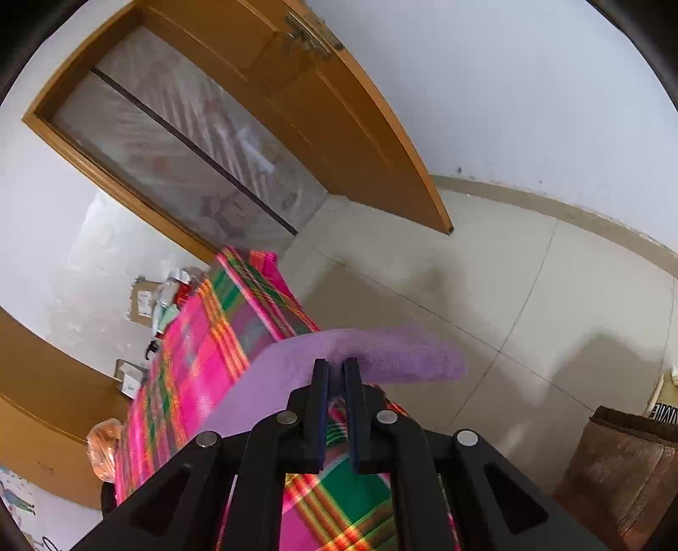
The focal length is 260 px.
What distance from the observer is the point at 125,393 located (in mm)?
1043

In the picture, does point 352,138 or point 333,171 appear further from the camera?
point 333,171

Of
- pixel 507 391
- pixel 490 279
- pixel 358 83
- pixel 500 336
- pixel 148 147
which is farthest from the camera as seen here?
pixel 148 147

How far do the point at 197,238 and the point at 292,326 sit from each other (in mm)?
1205

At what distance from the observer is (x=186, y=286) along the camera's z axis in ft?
3.436

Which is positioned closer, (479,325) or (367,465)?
(367,465)

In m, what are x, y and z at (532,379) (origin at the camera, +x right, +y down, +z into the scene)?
(0.569, 0.238, 0.568)

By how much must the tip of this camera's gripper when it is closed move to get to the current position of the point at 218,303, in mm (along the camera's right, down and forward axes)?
(-165, -29, 204)

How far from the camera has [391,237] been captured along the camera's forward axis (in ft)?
3.917

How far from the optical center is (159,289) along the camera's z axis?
3.231 feet

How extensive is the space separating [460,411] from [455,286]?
44.3 cm

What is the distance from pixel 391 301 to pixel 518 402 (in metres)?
0.621

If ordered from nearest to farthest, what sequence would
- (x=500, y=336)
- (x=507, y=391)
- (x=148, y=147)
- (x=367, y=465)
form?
(x=367, y=465), (x=507, y=391), (x=500, y=336), (x=148, y=147)

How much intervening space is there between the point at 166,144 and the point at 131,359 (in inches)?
49.31

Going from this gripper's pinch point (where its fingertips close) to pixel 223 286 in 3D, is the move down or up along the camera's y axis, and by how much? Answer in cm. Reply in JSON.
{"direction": "up", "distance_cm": 5.2}

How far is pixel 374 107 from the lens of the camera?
0.592 metres

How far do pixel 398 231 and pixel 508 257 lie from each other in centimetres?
54.8

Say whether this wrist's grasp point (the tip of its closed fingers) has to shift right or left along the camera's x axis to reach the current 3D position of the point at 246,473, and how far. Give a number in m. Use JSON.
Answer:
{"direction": "left", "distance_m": 0.024}

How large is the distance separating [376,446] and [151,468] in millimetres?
425

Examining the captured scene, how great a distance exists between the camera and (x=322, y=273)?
1.392 metres

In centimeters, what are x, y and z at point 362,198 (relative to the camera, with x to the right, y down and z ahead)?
(14.6, -55.0, 137.1)

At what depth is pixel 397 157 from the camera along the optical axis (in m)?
0.764

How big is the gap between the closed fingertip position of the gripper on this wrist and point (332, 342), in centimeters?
1.5

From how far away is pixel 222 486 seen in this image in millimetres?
55

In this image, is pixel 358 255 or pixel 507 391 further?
pixel 358 255

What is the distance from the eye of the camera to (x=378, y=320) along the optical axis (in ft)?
3.394

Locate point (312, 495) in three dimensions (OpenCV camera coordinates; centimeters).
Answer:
(-1.5, 12.1, 12.6)
